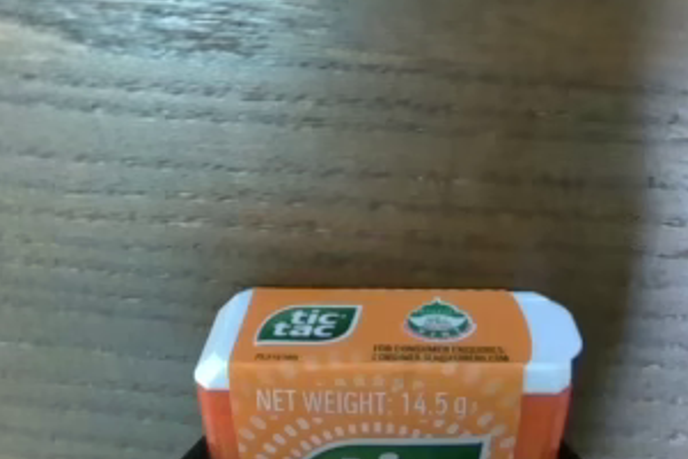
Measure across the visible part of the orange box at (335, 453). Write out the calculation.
Real size ≈ 3.4 cm
Edges: (212, 453), (556, 453)
Size in pixels = 556 - 212 = 344 px
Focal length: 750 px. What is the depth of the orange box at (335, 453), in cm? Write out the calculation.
Depth = focal length · real size / size in pixels = 750 · 3.4 / 344 = 7.4 cm
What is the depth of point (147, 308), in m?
0.086
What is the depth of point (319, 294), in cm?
8.4
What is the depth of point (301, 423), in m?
0.071
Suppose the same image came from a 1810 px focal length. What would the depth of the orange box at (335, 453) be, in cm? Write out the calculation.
Depth = focal length · real size / size in pixels = 1810 · 3.4 / 344 = 17.9 cm
